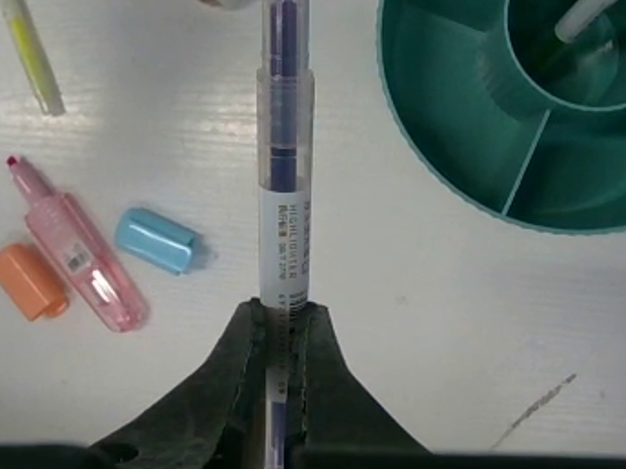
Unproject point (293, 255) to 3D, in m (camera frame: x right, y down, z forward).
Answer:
(-0.003, 0.004, 0.129)

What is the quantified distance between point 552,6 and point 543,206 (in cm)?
8.8

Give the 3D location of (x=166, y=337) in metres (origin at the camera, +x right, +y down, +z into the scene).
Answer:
(-0.080, 0.056, 0.389)

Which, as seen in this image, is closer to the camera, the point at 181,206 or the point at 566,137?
the point at 566,137

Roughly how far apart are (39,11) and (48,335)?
17.8cm

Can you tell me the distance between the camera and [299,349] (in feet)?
0.371

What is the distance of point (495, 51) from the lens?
0.269 metres

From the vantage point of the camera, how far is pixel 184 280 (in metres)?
0.385

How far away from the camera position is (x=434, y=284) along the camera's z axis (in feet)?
1.196

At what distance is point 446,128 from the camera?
0.335 metres

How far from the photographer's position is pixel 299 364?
0.348ft

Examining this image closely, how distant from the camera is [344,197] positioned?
1.204 ft

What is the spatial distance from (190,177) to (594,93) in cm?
20.3

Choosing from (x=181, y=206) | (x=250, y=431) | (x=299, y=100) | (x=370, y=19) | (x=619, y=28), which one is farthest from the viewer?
(x=181, y=206)

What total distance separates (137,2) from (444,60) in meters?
0.165

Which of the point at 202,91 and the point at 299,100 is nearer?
the point at 299,100

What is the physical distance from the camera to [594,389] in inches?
14.09

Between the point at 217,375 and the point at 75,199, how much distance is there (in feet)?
1.024

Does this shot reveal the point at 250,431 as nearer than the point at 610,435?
Yes

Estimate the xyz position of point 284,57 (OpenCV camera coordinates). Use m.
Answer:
(-0.005, -0.029, 0.117)

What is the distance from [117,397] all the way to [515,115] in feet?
0.848

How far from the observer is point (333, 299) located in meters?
0.373

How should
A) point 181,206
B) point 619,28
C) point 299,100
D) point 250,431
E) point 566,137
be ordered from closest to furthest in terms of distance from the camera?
point 250,431, point 299,100, point 619,28, point 566,137, point 181,206
